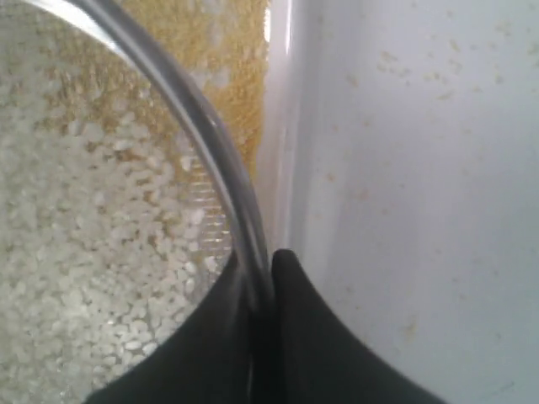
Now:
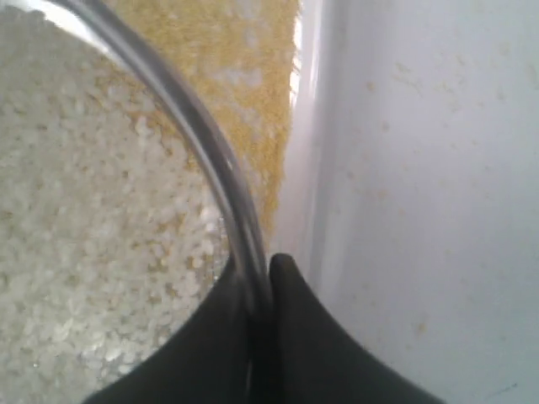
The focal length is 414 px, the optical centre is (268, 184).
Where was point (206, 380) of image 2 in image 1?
on the gripper
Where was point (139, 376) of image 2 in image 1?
on the gripper
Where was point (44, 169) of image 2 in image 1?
out of view
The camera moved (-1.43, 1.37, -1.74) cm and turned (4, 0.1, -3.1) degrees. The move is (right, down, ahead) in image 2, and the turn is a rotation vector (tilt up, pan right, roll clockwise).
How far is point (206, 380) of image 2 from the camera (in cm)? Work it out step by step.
Match in image 1: it moves with the camera, so can't triangulate
Estimated depth ≈ 6.5 cm
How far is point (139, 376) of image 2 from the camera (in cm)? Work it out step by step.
Match in image 1: it moves with the camera, so can't triangulate
Estimated depth ≈ 6.9 cm
